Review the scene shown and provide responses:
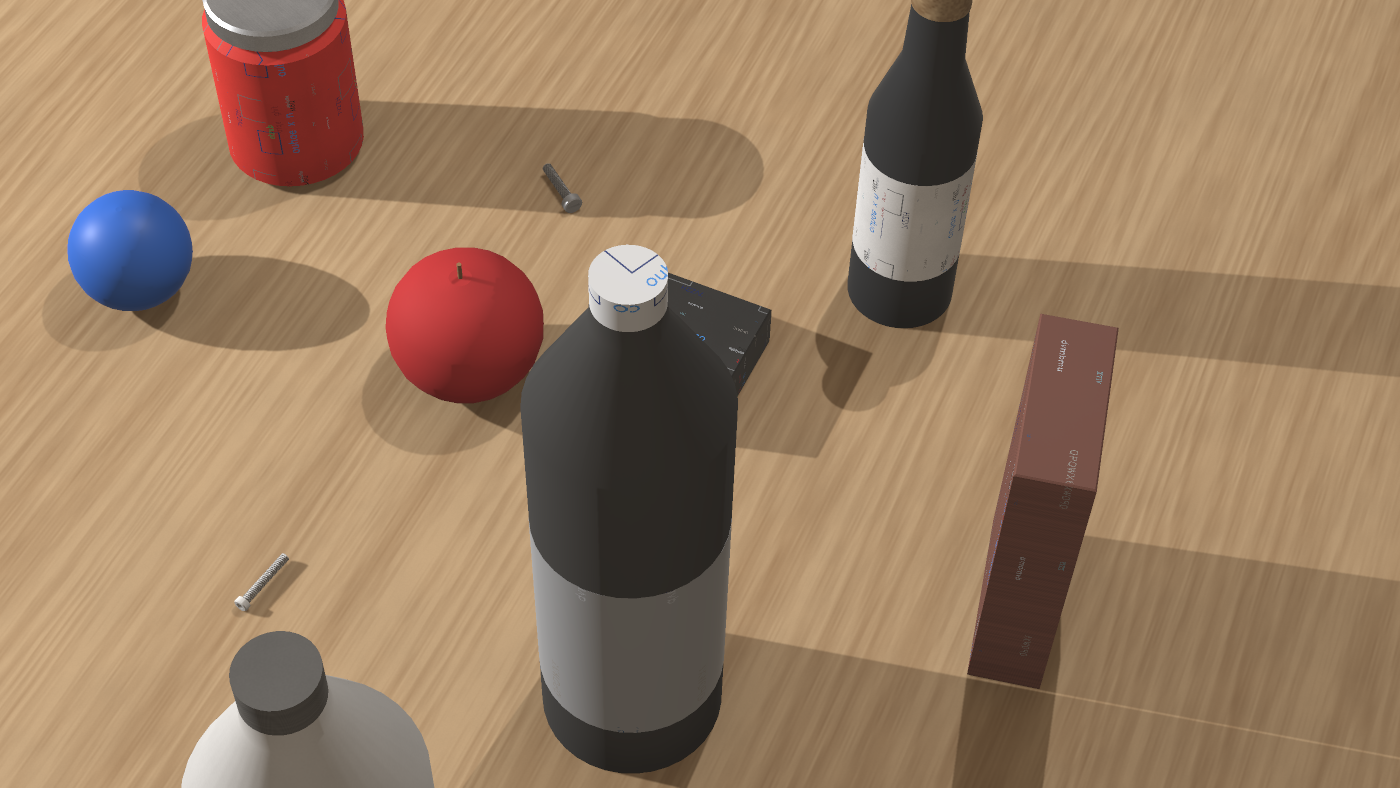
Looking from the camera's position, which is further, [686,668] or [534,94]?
[534,94]

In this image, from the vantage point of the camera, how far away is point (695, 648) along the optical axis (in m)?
0.940

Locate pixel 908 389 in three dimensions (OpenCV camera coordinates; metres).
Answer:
(0.114, -0.002, 1.157)

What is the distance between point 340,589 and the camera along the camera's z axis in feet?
3.509

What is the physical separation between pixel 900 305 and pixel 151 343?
0.415 metres

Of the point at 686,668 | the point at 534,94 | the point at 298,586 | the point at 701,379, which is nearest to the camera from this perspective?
the point at 701,379

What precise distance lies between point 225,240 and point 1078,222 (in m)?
0.496

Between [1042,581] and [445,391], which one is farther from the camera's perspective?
[445,391]

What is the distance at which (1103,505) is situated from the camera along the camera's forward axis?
1111 mm

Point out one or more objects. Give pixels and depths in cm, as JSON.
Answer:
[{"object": "box", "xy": [1044, 499], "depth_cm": 92.1}, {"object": "bolt", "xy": [568, 198], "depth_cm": 122.5}]

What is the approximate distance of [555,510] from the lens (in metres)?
0.856

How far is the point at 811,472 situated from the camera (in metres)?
1.121

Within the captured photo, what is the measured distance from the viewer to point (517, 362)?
3.631 ft

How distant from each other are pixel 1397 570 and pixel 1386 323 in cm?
16.9

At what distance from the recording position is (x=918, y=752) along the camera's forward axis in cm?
101.9

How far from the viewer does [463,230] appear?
4.011 ft

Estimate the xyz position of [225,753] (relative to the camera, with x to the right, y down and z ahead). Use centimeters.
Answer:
(-15.9, 12.1, 70.8)

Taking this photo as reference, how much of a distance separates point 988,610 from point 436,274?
13.22 inches
